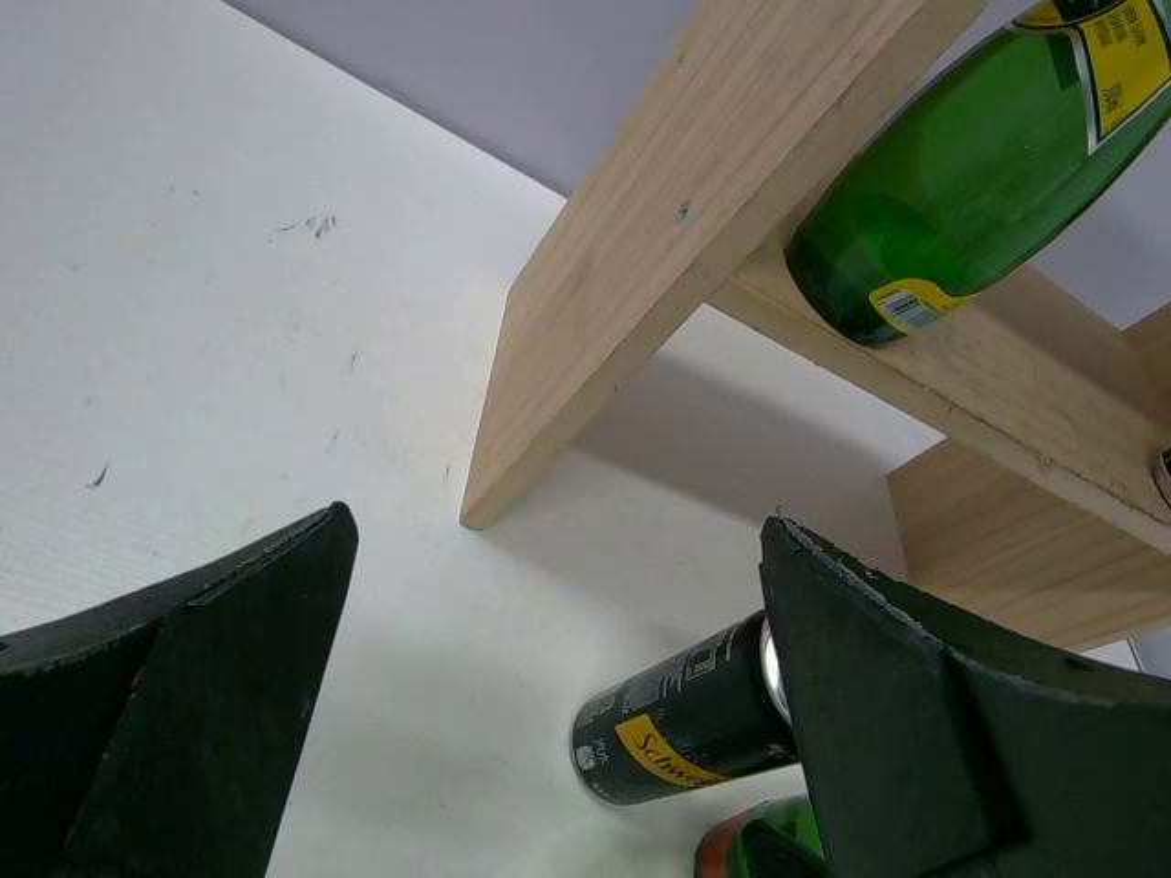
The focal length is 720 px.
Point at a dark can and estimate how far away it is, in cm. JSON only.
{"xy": [701, 721], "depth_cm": 27.9}
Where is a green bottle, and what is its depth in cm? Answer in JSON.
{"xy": [1010, 145], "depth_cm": 21.2}
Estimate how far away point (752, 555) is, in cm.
50.0
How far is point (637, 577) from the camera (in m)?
0.436
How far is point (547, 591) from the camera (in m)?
0.398
